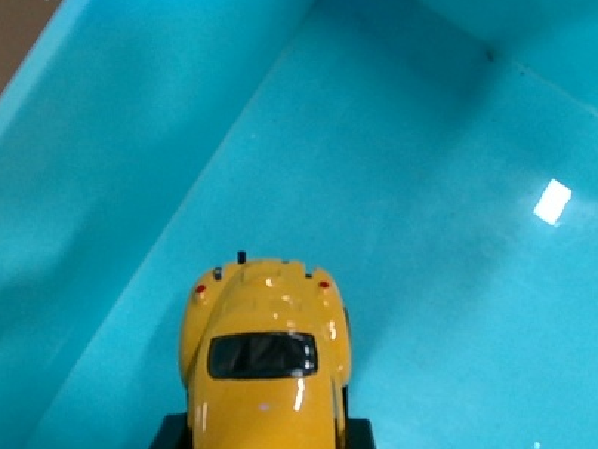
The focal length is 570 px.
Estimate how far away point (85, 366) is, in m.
0.206
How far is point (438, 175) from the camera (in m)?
0.201
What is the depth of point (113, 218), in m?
0.165
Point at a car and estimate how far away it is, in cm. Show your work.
Pixel: (267, 332)
Endpoints: (189, 425), (346, 423)
Apparent size = sqrt((346 - 189)^2 + (425 - 423)^2) = 157 px
Physical size ≈ 3.9 cm
Depth = focal length * physical size / apparent size = 570 * 3.9 / 157 = 14.2 cm
